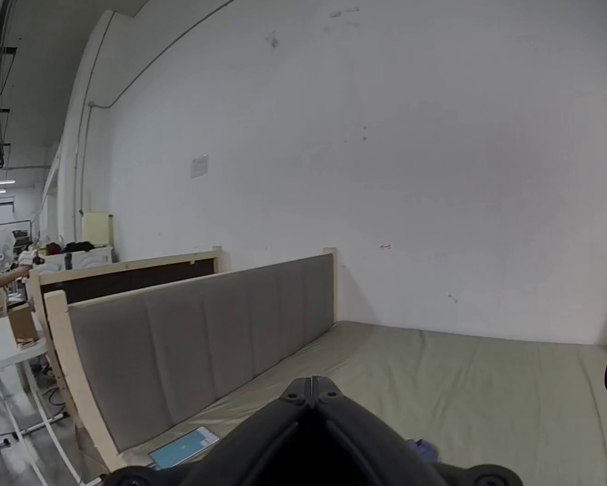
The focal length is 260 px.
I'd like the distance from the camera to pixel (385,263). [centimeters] 122.0 cm
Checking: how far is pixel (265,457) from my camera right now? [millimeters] 55 mm
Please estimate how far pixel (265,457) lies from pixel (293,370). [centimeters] 85.3 cm
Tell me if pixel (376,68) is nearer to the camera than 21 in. No
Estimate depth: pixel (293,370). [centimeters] 82.2 cm
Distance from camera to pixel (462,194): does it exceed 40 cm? Yes
